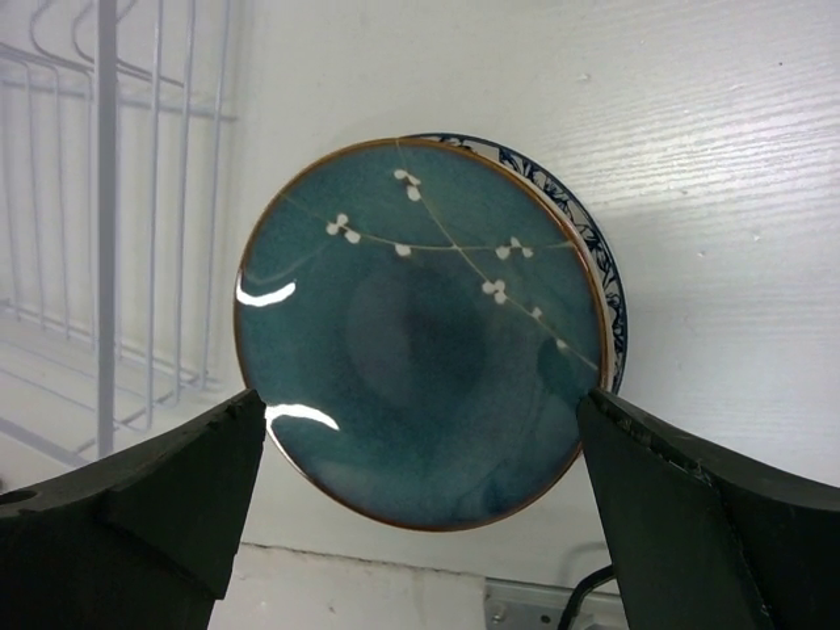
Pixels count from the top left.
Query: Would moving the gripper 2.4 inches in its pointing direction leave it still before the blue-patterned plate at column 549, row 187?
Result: Yes
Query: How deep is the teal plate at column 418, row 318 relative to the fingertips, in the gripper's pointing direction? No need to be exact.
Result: 4 inches
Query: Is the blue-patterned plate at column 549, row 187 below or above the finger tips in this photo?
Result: Above
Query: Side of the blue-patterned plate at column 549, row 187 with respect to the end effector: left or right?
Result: Right
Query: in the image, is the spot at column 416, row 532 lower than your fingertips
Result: Yes
